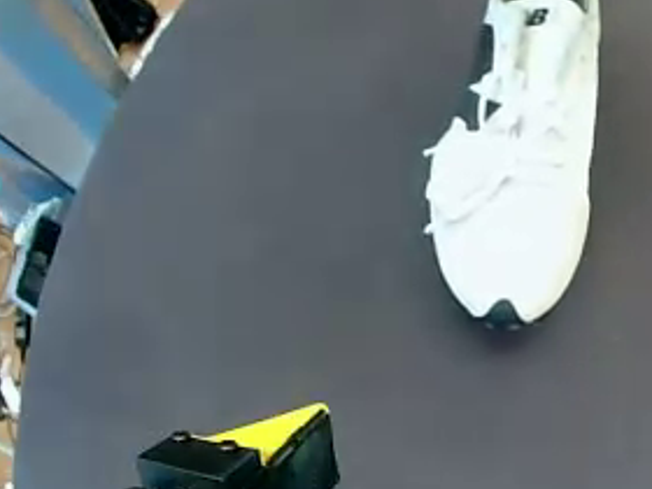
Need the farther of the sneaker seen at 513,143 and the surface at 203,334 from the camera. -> The farther one is the surface at 203,334.
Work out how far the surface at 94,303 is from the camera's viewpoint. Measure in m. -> I'd estimate 0.414 m.
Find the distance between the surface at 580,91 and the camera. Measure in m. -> Somewhere near 0.262 m.
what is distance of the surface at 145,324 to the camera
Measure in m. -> I'd estimate 0.390 m.
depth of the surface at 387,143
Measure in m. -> Looks like 0.373 m.
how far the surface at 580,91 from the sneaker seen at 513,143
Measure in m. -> Close to 0.058 m.
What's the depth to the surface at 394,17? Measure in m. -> Estimated at 0.412 m.
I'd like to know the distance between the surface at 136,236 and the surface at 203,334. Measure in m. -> 0.115 m
